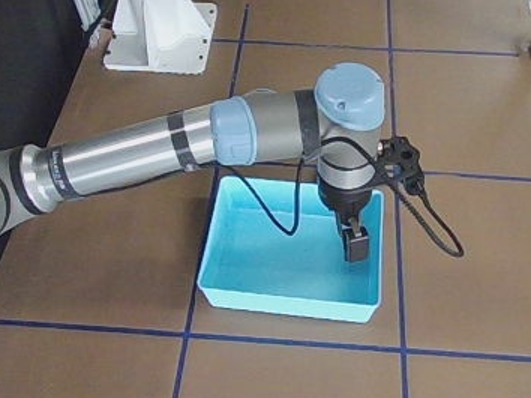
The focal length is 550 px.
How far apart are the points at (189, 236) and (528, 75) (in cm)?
93.6
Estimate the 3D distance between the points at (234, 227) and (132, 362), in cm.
31.9
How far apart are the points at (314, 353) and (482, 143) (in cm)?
63.3
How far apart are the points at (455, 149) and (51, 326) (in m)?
0.925
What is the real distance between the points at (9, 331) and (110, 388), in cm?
22.9
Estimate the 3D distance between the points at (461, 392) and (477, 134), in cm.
60.1
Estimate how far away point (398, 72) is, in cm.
141.6
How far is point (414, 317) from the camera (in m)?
1.042
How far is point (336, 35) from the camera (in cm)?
150.2
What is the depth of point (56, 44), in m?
1.525
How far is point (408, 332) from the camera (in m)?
1.027
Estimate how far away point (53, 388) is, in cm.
96.9
